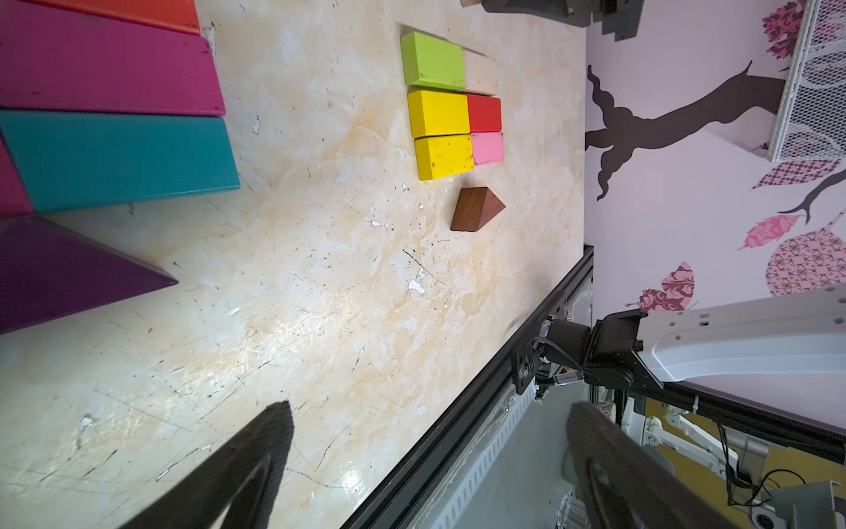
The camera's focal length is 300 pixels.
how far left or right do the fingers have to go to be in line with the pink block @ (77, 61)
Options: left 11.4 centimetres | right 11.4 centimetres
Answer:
left 11.4 centimetres
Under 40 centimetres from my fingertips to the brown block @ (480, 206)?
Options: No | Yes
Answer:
Yes
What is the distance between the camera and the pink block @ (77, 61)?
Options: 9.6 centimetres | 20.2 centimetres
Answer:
9.6 centimetres
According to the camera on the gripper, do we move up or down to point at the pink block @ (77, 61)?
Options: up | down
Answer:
up
